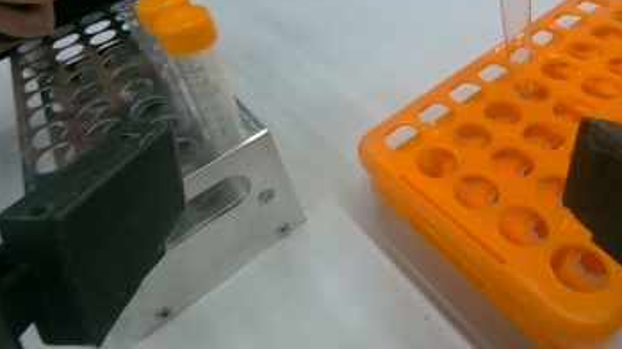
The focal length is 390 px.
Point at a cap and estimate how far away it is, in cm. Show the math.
Pixel: (184, 25)
Edge pixels: (158, 40), (210, 21)
Apparent span = sqrt((210 - 158)^2 + (40 - 21)^2) = 55 px
Real span: about 2.0 cm
Depth = focal length * real span / apparent span = 390 * 2.0 / 55 = 14.2 cm
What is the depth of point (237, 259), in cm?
20.3
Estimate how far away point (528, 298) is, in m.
0.130
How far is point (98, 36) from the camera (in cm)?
27.6
